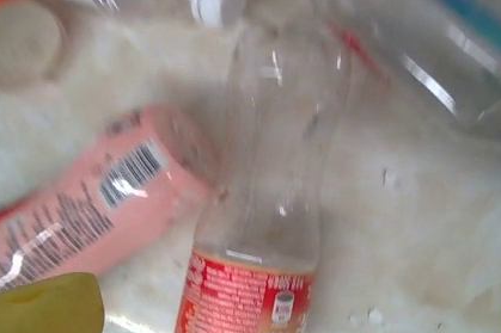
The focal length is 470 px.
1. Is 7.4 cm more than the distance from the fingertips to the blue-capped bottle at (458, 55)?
nope
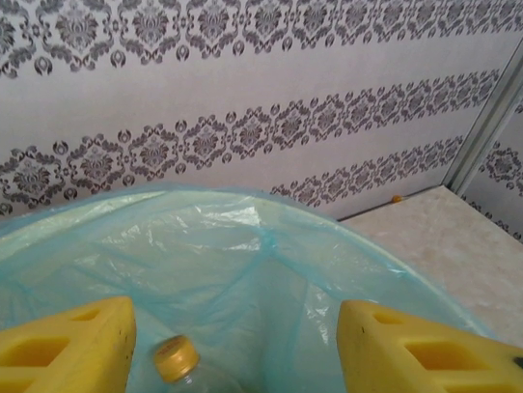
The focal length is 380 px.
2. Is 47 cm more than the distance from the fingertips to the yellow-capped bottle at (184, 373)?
yep
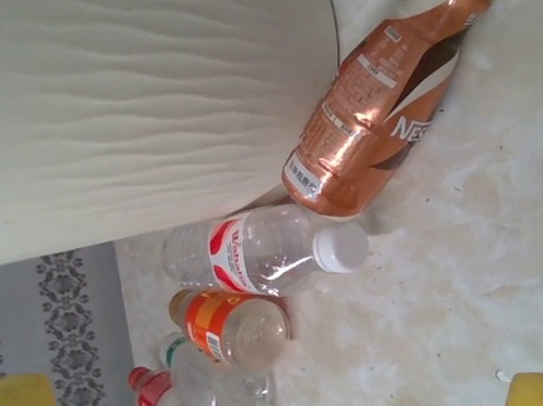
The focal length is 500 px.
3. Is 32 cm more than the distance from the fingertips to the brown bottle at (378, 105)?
yep
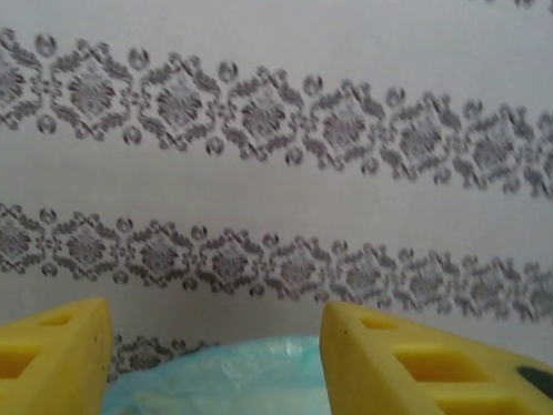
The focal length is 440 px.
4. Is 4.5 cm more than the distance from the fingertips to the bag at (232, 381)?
nope
